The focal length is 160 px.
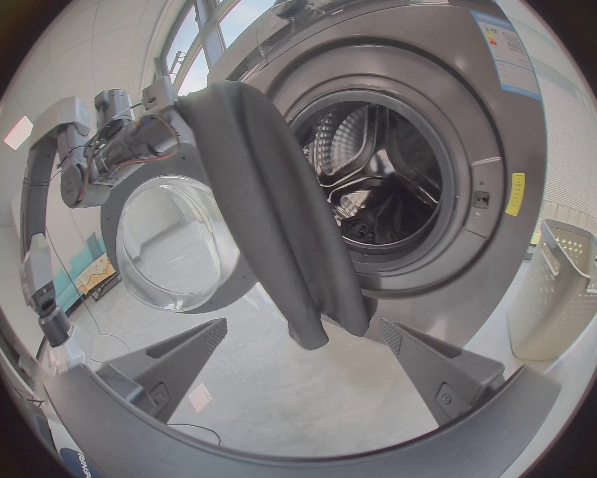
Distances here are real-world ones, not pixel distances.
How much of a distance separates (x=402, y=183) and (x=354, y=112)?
268 mm

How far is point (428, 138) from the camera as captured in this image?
142mm

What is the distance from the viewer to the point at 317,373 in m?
0.406

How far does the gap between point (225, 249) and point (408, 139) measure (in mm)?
553

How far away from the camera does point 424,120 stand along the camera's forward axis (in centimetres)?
13.3

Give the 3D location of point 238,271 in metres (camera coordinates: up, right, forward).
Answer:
(-0.083, -0.156, 0.392)

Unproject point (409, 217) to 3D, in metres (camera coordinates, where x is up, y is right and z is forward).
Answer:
(0.053, 0.269, 0.348)

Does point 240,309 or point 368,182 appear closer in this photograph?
point 368,182

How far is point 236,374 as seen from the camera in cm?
44.2

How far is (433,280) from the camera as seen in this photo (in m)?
0.228

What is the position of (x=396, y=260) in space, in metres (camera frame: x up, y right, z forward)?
(-0.039, 0.174, 0.262)

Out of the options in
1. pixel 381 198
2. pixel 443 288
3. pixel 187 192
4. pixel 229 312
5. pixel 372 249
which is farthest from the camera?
pixel 229 312

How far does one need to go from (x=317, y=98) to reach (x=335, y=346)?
63.8cm

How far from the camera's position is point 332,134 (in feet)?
1.597

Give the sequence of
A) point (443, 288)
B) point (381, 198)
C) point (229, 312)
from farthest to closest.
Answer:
point (229, 312) → point (381, 198) → point (443, 288)

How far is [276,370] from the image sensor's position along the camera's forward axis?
439mm

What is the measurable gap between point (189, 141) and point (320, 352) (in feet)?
2.212

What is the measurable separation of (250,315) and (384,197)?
717 mm

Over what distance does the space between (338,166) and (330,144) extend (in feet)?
0.279

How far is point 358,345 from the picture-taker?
44.8 centimetres

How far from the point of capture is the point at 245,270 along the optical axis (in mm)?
399

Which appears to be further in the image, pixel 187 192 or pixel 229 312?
pixel 229 312

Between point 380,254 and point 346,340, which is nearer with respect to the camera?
point 380,254
